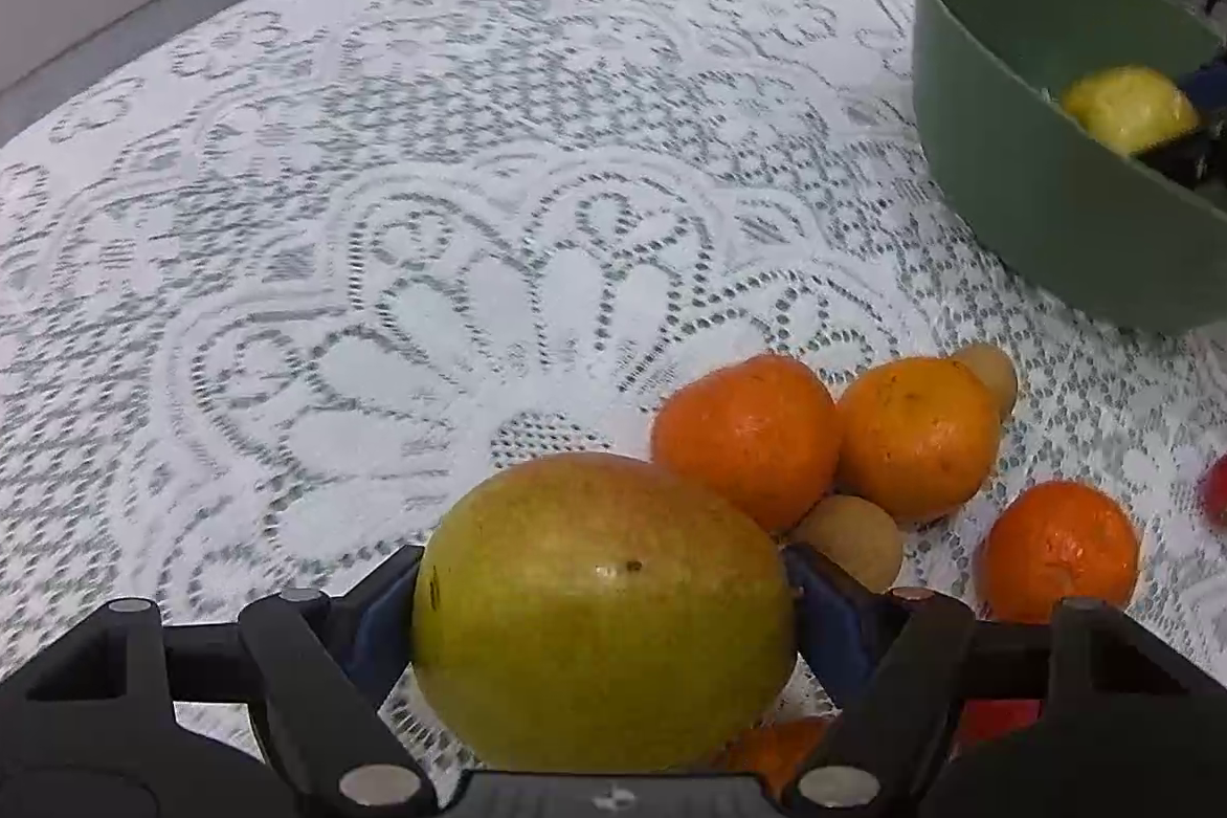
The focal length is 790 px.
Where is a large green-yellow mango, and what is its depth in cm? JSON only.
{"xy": [602, 611], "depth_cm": 10.6}
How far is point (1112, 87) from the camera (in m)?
0.241
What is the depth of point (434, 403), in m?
0.204
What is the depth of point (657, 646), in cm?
10.6
